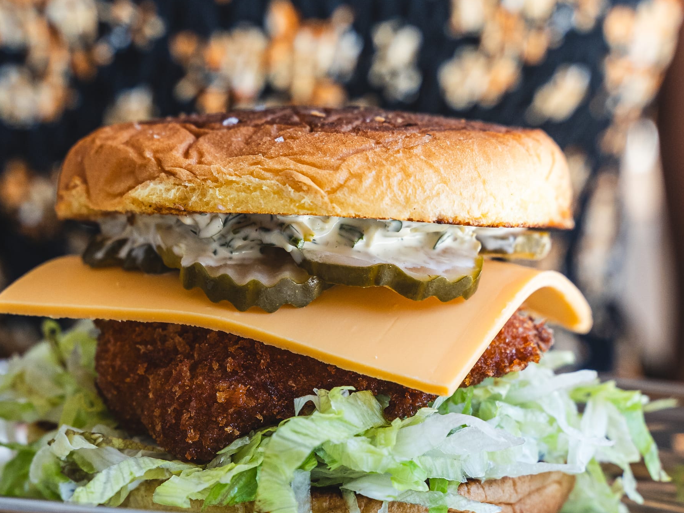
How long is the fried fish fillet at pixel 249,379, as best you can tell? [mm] Approximately 95 mm
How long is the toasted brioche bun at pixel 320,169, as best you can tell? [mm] Approximately 101 mm
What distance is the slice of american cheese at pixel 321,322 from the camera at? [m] Approximately 0.257 m
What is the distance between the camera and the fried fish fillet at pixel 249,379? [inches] Approximately 10.2 in
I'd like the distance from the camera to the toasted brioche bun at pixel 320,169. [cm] Approximately 24.4 cm
